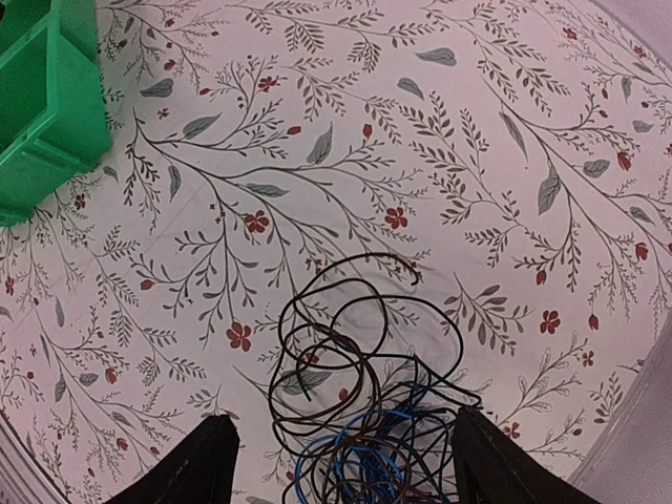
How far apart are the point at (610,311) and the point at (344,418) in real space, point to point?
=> They're about 0.204m apart.
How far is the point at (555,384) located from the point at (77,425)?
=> Close to 0.373m.
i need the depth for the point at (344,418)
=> 0.211m.
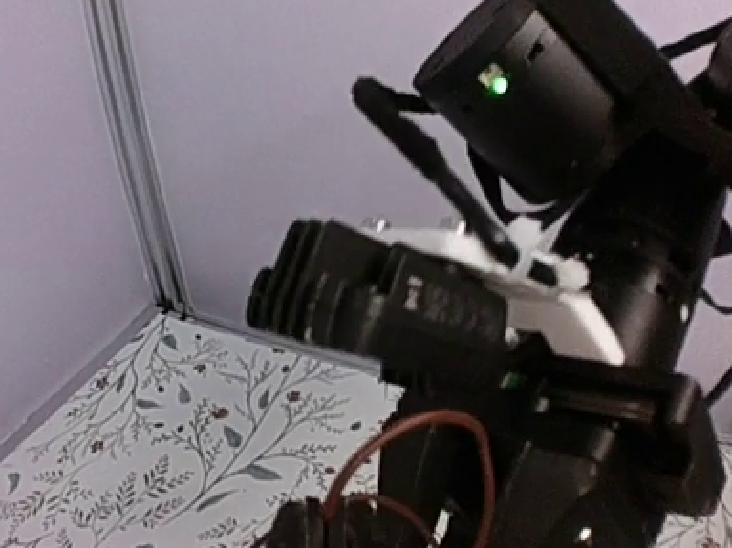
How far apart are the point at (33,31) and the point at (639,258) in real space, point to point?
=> They're about 0.577m apart.
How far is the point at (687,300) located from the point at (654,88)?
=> Close to 0.068m.
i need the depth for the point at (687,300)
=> 0.194m.
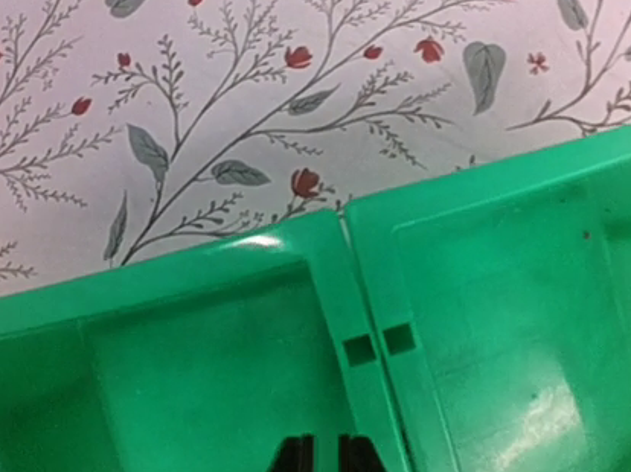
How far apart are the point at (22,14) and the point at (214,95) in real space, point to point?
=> They're about 0.113m apart.
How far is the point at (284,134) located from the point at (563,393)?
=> Close to 0.158m.
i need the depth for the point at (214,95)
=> 0.205m.
